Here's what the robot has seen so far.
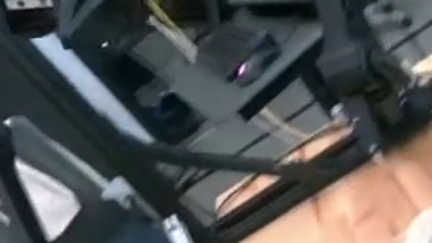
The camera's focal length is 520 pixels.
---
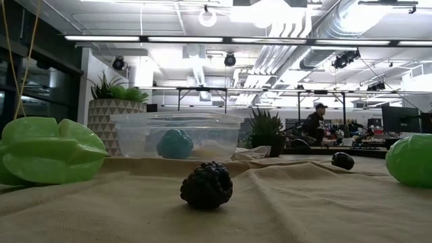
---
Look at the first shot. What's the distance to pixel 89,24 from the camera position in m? Around 0.40 m.
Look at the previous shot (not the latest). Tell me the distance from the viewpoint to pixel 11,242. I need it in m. The depth is 1.87 m.
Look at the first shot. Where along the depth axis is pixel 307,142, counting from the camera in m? About 0.95 m.
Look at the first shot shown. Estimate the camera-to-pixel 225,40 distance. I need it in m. About 1.54 m.
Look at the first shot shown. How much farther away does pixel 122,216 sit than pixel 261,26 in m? By about 0.60 m.
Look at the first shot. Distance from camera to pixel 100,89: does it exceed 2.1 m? Yes.
